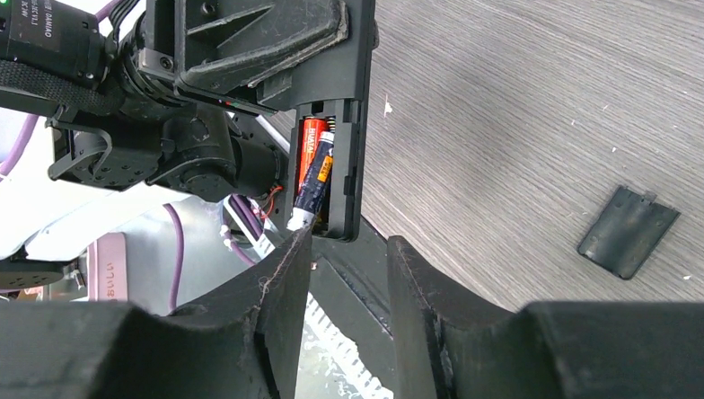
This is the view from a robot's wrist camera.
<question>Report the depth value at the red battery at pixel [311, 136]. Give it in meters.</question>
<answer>0.16 m</answer>
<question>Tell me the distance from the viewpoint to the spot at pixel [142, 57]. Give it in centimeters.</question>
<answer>18 cm</answer>
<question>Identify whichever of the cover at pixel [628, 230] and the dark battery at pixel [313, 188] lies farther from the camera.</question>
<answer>the cover</answer>
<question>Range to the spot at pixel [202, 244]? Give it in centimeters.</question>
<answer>53 cm</answer>
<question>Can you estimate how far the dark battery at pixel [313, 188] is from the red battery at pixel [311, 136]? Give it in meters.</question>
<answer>0.02 m</answer>
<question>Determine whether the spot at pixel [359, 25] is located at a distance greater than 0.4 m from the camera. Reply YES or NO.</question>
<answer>NO</answer>
